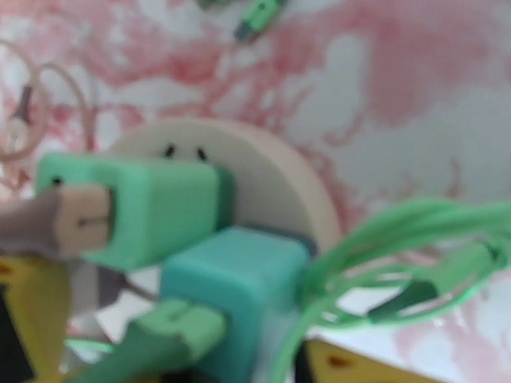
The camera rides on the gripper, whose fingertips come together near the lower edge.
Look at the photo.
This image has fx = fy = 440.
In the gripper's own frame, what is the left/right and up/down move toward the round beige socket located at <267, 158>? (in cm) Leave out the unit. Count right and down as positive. 0.6, -2.2
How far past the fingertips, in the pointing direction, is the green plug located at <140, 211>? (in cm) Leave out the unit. 2.8
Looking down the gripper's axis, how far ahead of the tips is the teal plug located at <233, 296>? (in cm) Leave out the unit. 0.7
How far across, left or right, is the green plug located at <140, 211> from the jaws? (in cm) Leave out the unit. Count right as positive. -2.6
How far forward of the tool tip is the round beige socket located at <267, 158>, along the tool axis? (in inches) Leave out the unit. 2.2
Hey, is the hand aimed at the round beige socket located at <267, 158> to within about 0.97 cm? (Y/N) N
